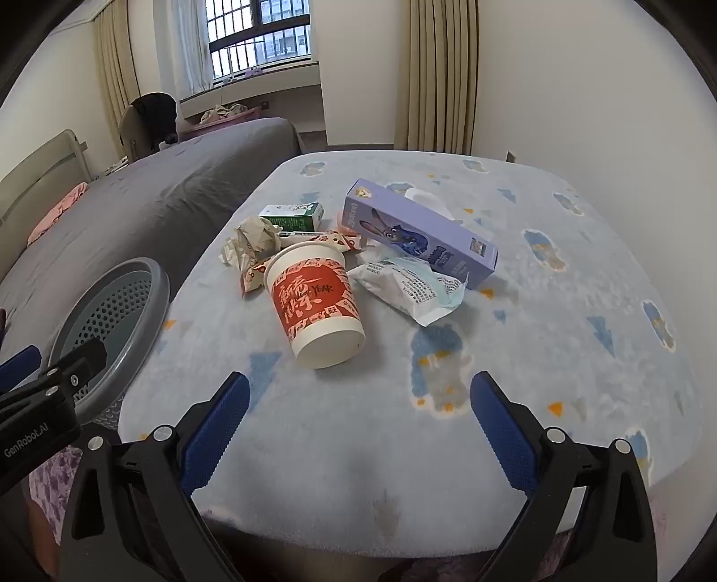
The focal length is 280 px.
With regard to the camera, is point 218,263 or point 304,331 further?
point 218,263

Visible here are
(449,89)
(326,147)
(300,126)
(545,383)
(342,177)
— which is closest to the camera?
(545,383)

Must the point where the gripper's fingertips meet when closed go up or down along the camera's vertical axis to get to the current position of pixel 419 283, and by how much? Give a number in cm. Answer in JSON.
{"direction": "up", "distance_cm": 5.4}

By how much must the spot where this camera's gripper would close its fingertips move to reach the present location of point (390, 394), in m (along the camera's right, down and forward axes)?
(0.022, 0.030, 0.070)

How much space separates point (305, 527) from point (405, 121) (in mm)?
2020

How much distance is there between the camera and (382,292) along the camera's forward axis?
0.245 m

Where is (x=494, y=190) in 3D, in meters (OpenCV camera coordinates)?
(0.243, -0.210, 0.425)

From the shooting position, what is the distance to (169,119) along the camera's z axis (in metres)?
1.302

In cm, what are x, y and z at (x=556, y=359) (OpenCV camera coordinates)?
(18.0, 4.9, 20.3)

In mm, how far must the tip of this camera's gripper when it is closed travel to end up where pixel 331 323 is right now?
61

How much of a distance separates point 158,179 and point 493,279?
0.877 meters

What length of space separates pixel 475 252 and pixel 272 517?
0.884ft

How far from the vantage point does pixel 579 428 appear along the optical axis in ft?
0.517

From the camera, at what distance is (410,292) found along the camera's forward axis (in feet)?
0.676

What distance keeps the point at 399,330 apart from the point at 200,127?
2.485 metres

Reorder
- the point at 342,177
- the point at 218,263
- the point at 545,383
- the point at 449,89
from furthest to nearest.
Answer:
the point at 449,89, the point at 342,177, the point at 218,263, the point at 545,383

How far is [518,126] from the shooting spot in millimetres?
897

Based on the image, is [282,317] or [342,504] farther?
[282,317]

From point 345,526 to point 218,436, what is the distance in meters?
0.120

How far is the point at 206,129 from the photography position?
1.667 m

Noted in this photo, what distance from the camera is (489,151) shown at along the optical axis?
4.249 ft

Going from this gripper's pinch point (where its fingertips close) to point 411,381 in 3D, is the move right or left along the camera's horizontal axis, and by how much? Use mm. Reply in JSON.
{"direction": "right", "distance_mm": 38}

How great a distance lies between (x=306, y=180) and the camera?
1.548ft

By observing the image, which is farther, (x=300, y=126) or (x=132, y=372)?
(x=300, y=126)

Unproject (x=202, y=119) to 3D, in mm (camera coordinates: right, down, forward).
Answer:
(-1400, -1658, 1726)

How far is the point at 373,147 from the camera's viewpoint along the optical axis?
71.36 inches

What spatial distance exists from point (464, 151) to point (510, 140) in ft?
2.210
